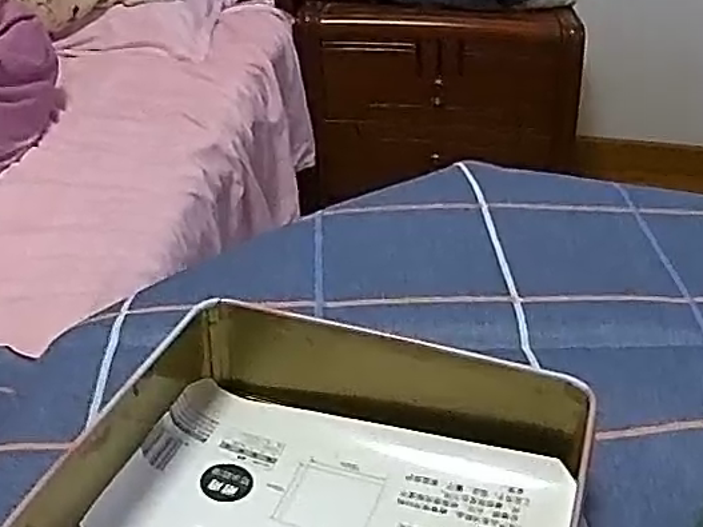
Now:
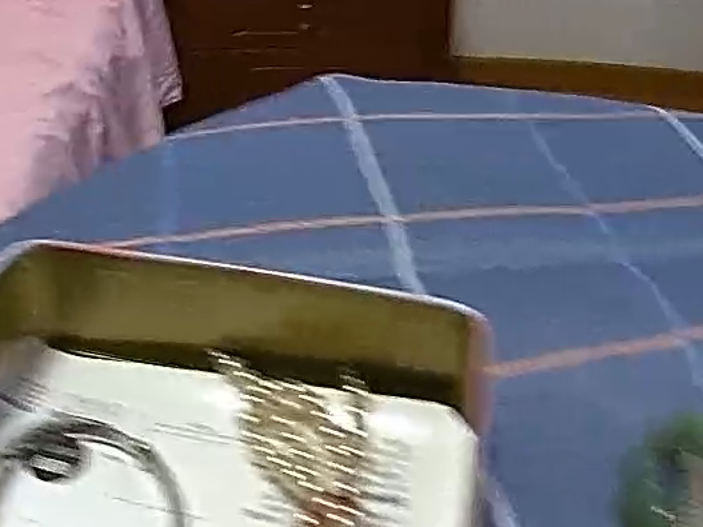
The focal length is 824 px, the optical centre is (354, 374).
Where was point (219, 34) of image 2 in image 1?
[355, 104]
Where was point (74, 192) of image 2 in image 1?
[222, 251]
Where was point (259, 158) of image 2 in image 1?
[403, 238]
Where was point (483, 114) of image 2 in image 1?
[601, 207]
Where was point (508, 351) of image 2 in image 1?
[609, 420]
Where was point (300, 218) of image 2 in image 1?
[438, 294]
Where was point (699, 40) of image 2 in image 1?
out of view
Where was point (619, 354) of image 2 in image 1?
out of view
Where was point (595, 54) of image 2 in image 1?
out of view
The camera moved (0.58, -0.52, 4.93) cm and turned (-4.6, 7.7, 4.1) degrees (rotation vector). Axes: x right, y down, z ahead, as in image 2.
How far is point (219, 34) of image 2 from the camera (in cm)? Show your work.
Same point in image 1: (355, 104)
Lens distortion: too large to triangulate
Depth ≈ 137.4 cm
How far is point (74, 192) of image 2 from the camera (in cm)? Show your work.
Same point in image 1: (222, 251)
Lens distortion: too large to triangulate
Depth ≈ 34.3 cm
